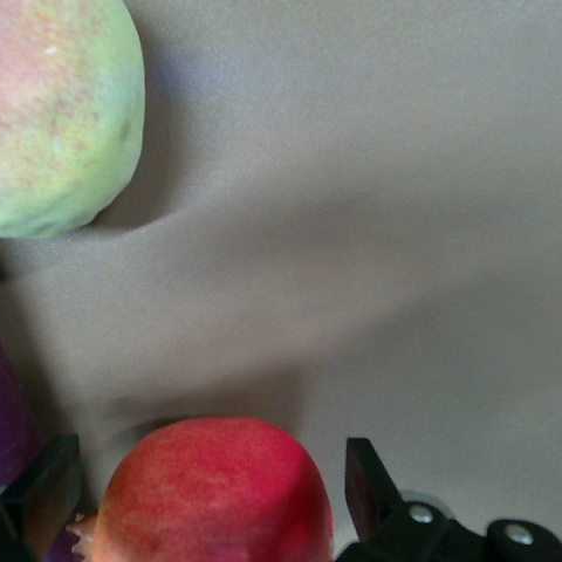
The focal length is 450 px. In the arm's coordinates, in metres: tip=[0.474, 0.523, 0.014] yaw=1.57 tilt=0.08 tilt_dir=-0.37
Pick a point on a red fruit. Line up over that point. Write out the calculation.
Red fruit: at (211, 489)
Spot straight below the gripper: (216, 447)
Gap right in the image ≈ 0.002 m
Gap up in the image ≈ 0.011 m (measured in the arm's xy plane; from this camera angle, the point appears below the landing spot)
Image right, in the arm's axes = (cos(yaw), sin(yaw)) = (cos(1.57), sin(1.57)) = (0.001, 1.000)
Image up, in the arm's axes = (-sin(yaw), cos(yaw)) = (-1.000, 0.001)
Move = gap right × image right + gap up × image up = 0.002 × (0.001, 1.000) + 0.011 × (-1.000, 0.001) = (-0.011, 0.002) m
New position = tip + move = (0.474, 0.523) + (-0.011, 0.002) = (0.463, 0.525) m
Length of the move = √((-0.011)² + 0.002²) = 0.011 m
Lined up before moving (within 0.02 m)? 0.011 < 0.02, so yes
